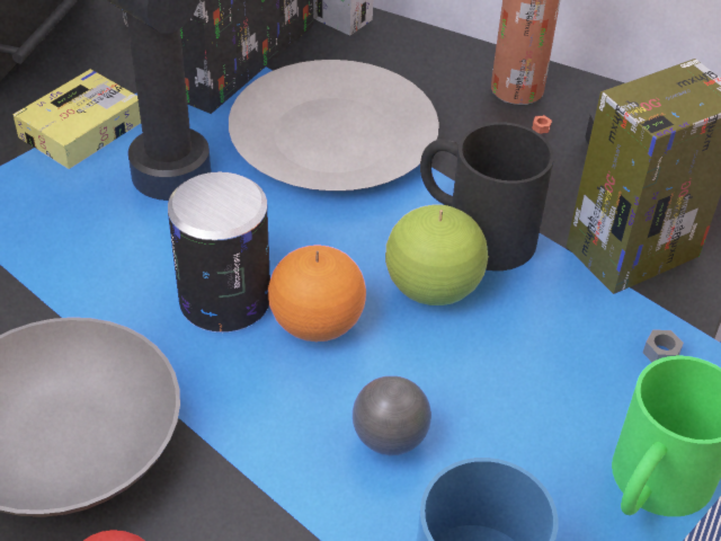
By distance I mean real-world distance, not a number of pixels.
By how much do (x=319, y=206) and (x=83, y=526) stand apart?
36.2cm

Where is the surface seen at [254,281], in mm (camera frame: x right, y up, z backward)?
(-81, -8, -867)

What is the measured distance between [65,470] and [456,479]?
27.8 centimetres

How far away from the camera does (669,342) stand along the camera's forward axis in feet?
2.93

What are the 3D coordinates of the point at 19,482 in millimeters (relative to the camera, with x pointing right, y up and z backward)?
(-237, -148, -789)

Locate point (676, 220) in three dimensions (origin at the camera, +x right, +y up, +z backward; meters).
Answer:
(0.255, 0.040, -0.913)

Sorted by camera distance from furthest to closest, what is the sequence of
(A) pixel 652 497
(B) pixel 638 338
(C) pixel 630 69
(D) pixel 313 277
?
(C) pixel 630 69
(B) pixel 638 338
(D) pixel 313 277
(A) pixel 652 497

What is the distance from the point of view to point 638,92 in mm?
859

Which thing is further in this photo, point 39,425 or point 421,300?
point 421,300

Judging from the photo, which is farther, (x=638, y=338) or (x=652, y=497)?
(x=638, y=338)

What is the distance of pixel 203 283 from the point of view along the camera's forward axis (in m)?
0.85

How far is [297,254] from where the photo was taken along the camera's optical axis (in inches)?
34.15

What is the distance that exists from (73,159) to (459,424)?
0.44m

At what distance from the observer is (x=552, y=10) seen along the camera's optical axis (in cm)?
104.4

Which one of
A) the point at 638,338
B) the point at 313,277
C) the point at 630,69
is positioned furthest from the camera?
the point at 630,69

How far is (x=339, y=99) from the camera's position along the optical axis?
1.11m

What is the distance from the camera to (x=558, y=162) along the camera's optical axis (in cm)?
105.8

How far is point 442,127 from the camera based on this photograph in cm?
109.0

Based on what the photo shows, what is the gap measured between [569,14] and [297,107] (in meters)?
0.34

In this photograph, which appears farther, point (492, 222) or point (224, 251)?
point (492, 222)

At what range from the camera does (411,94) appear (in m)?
1.10

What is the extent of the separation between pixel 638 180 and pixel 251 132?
1.227 ft

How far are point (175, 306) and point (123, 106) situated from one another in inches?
9.31
